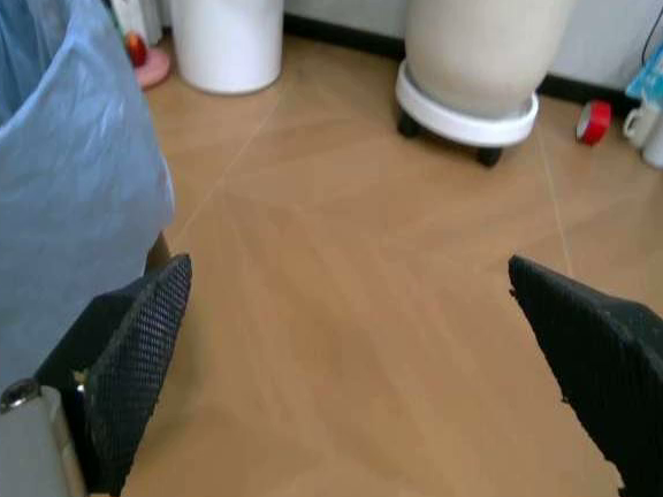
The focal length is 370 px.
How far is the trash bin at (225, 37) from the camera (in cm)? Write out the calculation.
Actual size ≈ 32.8 cm
Endpoints: (174, 37), (281, 37)
Apparent size = 281 − 174 = 107 px
Depth = focal length × actual size ÷ apparent size = 370 × 32.8 ÷ 107 = 113.4 cm
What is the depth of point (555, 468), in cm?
54.9
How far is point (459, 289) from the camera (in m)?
0.748
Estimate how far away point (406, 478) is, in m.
0.529
